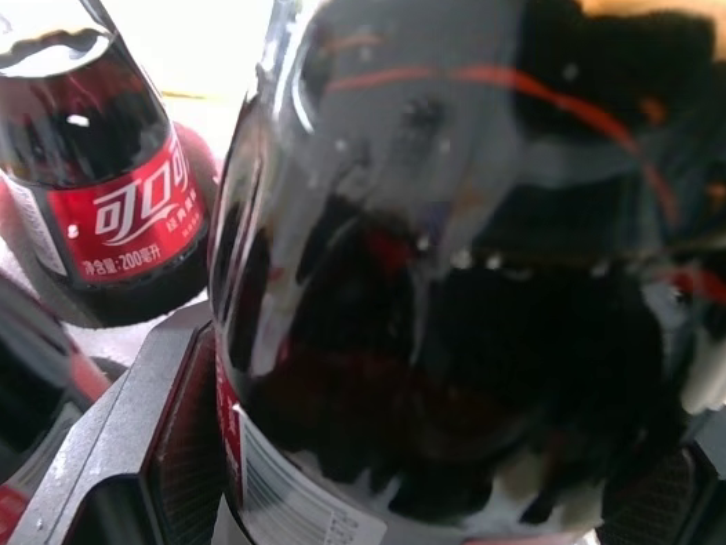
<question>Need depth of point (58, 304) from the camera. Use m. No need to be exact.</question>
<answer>Its depth is about 0.14 m.</answer>
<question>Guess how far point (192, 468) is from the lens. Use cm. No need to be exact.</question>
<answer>7 cm from the camera.</answer>
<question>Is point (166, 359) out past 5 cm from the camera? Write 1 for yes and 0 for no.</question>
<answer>1</answer>
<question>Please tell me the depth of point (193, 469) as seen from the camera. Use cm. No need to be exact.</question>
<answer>It's about 7 cm away.</answer>
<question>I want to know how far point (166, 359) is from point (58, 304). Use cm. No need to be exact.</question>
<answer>About 9 cm, straight-line.</answer>
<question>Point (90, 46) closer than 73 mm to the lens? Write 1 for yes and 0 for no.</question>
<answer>0</answer>
